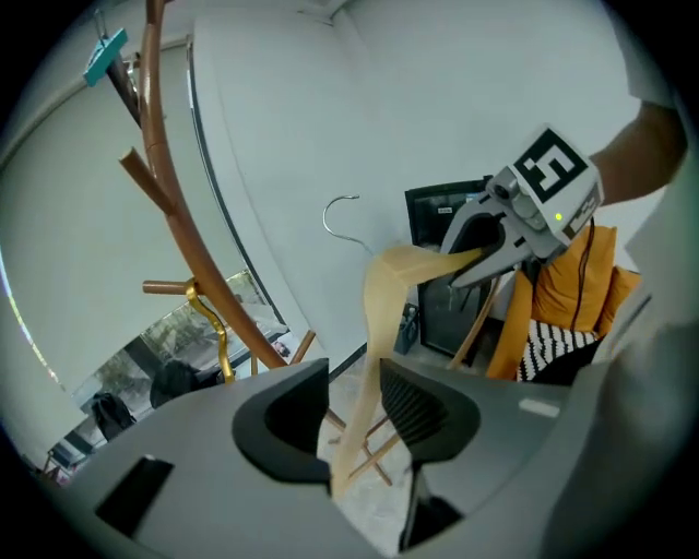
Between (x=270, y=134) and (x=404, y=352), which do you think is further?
(x=404, y=352)

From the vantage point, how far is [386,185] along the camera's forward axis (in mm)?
1032

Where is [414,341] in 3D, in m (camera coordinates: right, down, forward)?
(0.471, 0.462, 1.132)

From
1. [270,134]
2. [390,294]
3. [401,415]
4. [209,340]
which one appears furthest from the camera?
[209,340]

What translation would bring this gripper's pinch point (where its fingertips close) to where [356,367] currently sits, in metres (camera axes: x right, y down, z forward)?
(0.033, 0.595, 1.009)

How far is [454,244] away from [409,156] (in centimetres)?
104.8

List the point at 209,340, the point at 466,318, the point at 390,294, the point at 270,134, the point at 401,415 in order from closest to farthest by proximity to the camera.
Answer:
the point at 401,415
the point at 390,294
the point at 270,134
the point at 466,318
the point at 209,340

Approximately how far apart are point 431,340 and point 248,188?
1362 millimetres

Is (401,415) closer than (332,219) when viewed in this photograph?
Yes

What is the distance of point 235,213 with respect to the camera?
57.3 centimetres

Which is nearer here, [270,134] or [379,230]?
[270,134]

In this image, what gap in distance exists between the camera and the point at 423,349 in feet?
3.541

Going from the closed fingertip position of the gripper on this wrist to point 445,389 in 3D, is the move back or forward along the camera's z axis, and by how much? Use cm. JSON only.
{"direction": "back", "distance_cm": 4.8}

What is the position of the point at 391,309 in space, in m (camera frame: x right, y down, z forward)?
(0.036, 0.027, 0.140)

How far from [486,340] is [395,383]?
4.292ft

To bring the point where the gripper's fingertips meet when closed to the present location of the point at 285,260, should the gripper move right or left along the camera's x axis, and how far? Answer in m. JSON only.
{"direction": "left", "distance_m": 0.319}

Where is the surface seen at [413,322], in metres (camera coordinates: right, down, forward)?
(0.429, 0.300, 1.070)

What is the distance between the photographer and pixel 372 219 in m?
1.018

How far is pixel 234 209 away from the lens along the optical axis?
0.567 metres

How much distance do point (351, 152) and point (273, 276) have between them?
0.824m

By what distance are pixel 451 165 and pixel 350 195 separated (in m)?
0.624

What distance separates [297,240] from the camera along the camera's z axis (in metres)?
0.764

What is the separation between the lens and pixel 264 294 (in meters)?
0.806

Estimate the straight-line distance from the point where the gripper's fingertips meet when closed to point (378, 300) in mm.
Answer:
50

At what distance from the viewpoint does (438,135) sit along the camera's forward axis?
0.692 meters

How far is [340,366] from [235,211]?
111.7 cm

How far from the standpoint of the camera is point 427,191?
60.3 cm
